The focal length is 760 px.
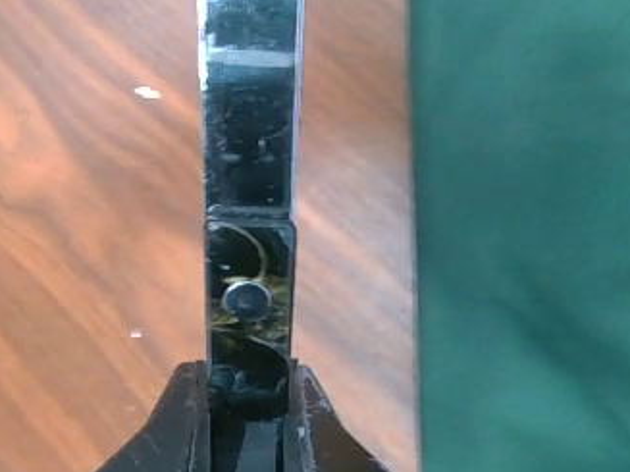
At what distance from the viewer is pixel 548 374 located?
0.726ft

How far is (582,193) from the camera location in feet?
0.699

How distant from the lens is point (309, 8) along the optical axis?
0.782 ft

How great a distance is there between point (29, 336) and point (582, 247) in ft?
0.697

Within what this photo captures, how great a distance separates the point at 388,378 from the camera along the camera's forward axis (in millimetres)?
243

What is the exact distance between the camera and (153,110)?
0.265 metres

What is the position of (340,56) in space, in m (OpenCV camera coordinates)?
(0.007, -0.054, 0.237)

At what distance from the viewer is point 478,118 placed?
8.69 inches

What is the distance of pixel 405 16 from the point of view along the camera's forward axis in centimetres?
22.8

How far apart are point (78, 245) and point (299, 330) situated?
0.095m

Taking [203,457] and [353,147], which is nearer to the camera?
[203,457]

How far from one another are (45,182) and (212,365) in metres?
0.204

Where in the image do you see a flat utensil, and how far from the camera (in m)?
(253,103), 0.095 m

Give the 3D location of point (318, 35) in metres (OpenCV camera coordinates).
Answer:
(0.001, -0.061, 0.238)

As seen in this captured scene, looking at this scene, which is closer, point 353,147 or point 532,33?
point 532,33

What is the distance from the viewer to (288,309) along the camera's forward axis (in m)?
0.106

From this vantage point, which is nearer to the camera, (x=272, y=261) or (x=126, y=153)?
(x=272, y=261)

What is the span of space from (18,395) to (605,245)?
23.4 centimetres
